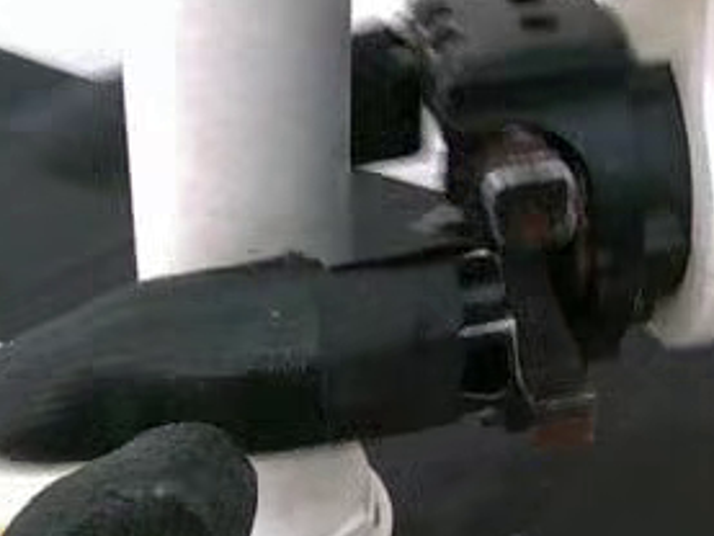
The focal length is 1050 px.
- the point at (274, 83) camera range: 17.5 cm.
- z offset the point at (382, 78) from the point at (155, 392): 4.4 cm.
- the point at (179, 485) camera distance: 8.7 cm.
